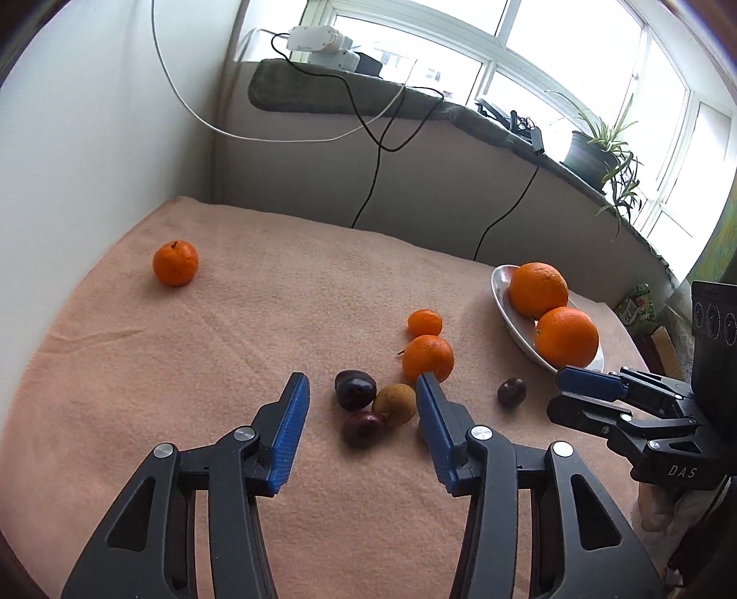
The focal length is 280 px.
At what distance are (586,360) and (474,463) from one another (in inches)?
9.30

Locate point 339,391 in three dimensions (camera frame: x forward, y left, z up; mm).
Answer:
(164, 14, -51)

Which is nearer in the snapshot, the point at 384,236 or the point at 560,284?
the point at 560,284

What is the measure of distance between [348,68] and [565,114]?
1288mm

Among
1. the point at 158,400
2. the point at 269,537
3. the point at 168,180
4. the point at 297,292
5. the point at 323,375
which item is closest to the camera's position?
the point at 269,537

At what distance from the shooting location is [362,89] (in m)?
0.325

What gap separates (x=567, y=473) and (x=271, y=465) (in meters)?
0.083

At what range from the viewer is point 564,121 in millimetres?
918

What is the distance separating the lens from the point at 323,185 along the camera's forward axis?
426mm

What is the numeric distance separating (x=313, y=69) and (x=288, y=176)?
0.596 ft

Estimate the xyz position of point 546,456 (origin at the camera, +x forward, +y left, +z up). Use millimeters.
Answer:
(64, -55, -45)

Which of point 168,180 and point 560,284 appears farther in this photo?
point 168,180

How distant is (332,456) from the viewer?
144 mm

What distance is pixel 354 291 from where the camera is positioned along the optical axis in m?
0.252

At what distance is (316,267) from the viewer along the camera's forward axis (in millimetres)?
262

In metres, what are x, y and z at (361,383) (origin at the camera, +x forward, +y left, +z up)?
(0.167, 0.001, -0.046)

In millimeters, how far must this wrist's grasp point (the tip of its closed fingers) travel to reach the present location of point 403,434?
64

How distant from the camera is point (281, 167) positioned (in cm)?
40.4

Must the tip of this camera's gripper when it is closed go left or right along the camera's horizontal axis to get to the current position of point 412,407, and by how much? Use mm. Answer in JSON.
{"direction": "right", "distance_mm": 30}

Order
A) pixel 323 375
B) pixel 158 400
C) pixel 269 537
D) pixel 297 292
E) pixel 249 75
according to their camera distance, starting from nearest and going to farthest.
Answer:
pixel 269 537, pixel 158 400, pixel 323 375, pixel 297 292, pixel 249 75

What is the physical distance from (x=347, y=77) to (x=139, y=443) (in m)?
0.469

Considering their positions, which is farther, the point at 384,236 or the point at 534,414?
the point at 384,236

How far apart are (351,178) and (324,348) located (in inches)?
12.61

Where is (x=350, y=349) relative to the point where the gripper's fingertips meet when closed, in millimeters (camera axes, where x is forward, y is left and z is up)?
(77, 9, 3)

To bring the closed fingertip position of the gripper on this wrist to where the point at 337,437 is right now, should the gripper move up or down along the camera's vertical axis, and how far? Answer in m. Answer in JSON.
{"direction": "down", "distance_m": 0.043}

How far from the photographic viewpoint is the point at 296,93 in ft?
1.052

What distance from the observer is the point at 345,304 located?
0.239 m
